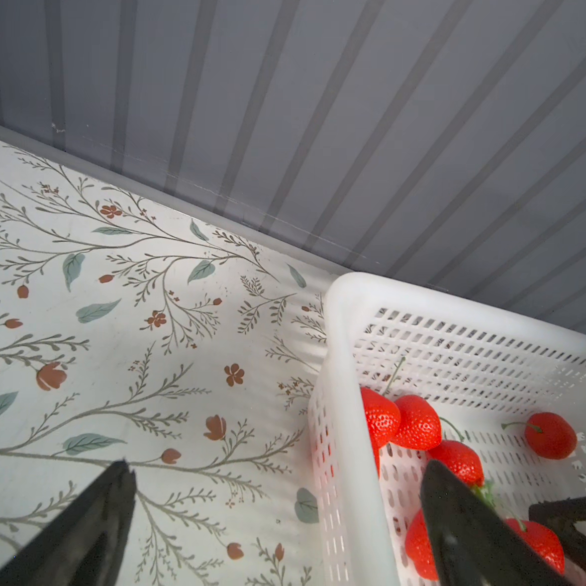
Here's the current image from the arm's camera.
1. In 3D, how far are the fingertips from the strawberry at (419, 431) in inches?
~7.5 inches
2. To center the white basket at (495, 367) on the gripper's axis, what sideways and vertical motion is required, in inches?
Right 7.2 inches and down 3.7 inches
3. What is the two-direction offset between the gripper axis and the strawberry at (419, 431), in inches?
Right 4.2 inches and down 4.4 inches
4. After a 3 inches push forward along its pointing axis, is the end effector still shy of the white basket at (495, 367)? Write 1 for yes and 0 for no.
1
